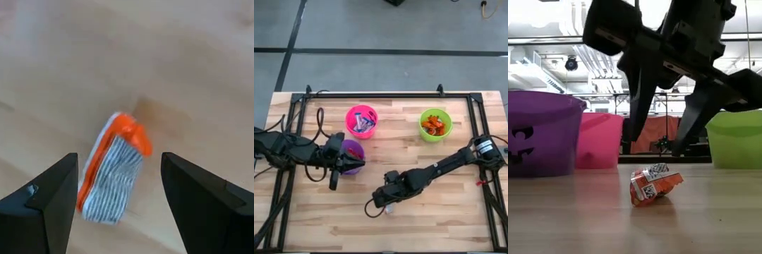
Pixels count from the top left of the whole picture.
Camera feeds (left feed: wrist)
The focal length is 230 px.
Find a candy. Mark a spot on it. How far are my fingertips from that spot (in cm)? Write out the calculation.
Where the fingertips would meet: at (125, 164), depth ≈ 10.9 cm
Candy: at (112, 168), depth ≈ 13.8 cm
Forward = object depth − fingertip depth = 13.8 − 10.9 = 2.9 cm
Right of the fingertips ≈ -0.5 cm
Down from the fingertips ≈ 0.7 cm
Distance = √(forward² + right² + down²) = √(2.9² + (-0.5)² + 0.7²) = 3.0 cm
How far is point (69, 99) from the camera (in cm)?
15.1
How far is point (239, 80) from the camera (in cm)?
11.8
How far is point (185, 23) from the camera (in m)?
0.118
